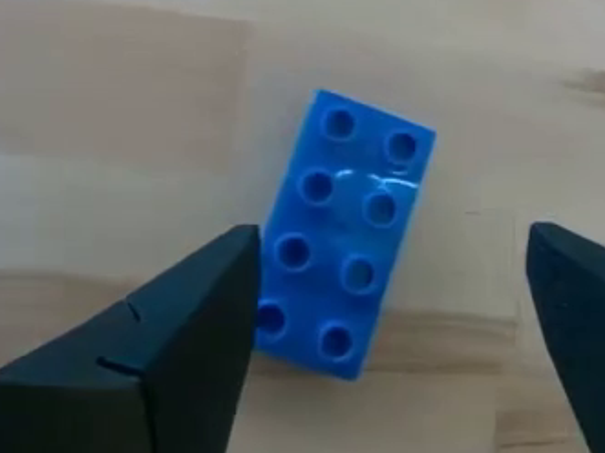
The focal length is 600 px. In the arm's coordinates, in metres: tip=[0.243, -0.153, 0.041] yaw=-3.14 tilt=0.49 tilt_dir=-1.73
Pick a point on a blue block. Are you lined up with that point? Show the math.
Blue block: at (348, 232)
Where the gripper would land: (383, 250)
Error right in the picture: about -0.009 m
Error up in the picture: about 0.004 m
Picture right, in the arm's axes = (cos(yaw), sin(yaw)) = (cos(-3.14), sin(-3.14)) = (-1.000, -0.002)
Picture up, in the arm's axes = (-sin(yaw), cos(yaw)) = (0.002, -1.000)
Move = error right * picture right + error up * picture up = -0.009 * (-1.000, -0.002) + 0.004 * (0.002, -1.000) = (0.009, -0.004) m
Goal = tip + move = (0.243, -0.153) + (0.009, -0.004) = (0.252, -0.157) m
Distance to move = sqrt(0.009^2 + (-0.004)^2) = 0.010 m
Lined up (within 0.02 m)? 0.010 < 0.02, so yes
